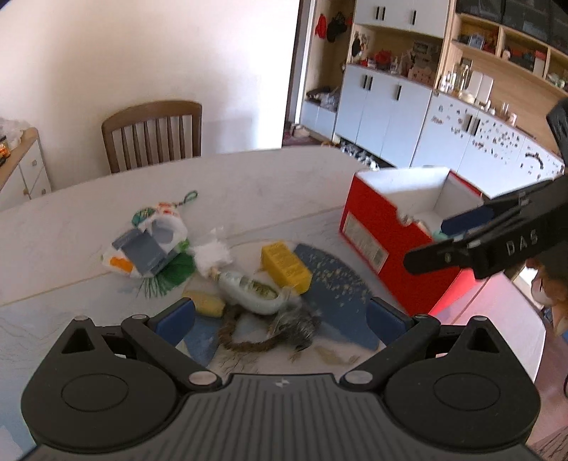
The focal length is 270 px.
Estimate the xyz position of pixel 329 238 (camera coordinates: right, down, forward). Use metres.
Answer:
(0.078, 0.003, 0.425)

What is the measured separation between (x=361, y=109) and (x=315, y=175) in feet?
7.040

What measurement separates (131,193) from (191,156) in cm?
78.2

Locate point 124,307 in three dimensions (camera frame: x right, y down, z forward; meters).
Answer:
(-0.191, 0.088, 0.275)

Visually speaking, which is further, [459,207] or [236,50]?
[236,50]

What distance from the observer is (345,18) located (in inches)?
87.72

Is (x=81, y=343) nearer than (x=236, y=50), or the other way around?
(x=81, y=343)

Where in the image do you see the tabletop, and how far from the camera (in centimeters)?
(89,220), 38.6 centimeters

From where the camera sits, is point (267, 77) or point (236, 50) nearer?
point (236, 50)

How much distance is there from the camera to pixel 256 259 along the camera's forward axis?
0.370m

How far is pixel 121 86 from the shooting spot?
33.28 inches

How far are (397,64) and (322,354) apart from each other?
274.6 centimetres

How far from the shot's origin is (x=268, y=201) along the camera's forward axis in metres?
0.484

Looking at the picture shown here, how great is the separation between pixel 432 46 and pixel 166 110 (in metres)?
2.308

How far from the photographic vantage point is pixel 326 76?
112.06 inches

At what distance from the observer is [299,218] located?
45.6 centimetres

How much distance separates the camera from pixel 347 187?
0.561 metres

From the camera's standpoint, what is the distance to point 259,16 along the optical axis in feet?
3.106
